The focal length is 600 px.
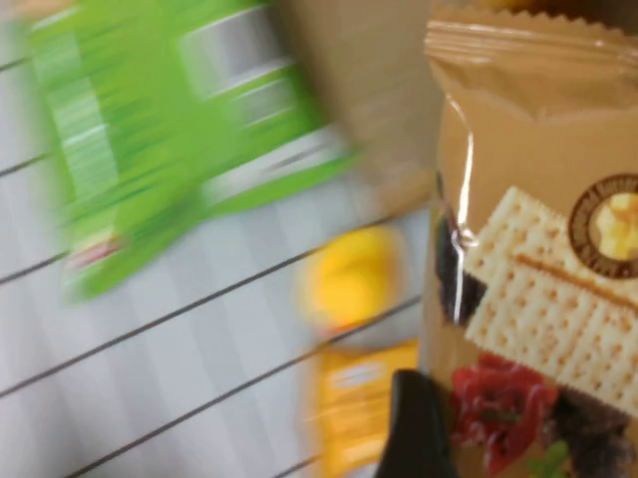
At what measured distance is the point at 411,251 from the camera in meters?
0.305

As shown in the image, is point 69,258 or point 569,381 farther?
point 69,258

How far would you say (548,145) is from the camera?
97 mm

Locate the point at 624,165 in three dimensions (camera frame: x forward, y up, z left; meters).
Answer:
(0.097, 0.014, -0.049)

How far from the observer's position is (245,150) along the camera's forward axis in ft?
0.866

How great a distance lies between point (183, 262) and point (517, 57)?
228 mm

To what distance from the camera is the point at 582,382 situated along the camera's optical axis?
0.101 metres

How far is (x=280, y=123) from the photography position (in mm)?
267

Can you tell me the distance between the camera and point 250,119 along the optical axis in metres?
0.261

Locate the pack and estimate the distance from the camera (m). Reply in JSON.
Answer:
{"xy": [538, 249], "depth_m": 0.099}

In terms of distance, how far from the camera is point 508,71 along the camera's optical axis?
0.097 m

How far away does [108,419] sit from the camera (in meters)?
0.295

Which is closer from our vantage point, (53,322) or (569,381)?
(569,381)

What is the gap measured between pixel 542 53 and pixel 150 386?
0.254m

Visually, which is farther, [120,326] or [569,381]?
[120,326]

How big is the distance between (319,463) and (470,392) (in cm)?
20.9

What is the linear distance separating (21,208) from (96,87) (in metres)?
0.083

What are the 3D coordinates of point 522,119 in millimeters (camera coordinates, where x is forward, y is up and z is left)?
(97, 21, -33)
